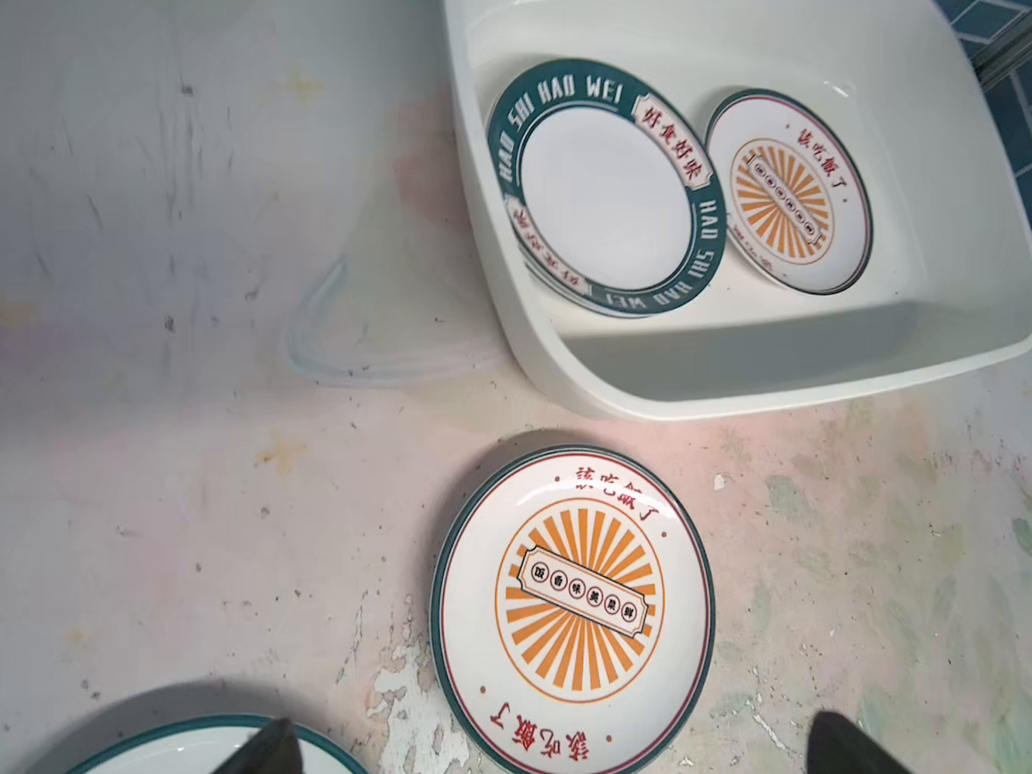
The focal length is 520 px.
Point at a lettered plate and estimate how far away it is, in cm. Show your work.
Pixel: (609, 185)
Endpoints: (554, 60), (662, 312)
Apparent size = √((662 - 554)² + (312 - 60)²) = 274 px
Physical size ≈ 18.1 cm
Depth = focal length × physical size / apparent size = 520 × 18.1 / 274 = 34.4 cm
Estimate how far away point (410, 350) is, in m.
0.314
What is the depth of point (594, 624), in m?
0.320
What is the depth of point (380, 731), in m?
0.270
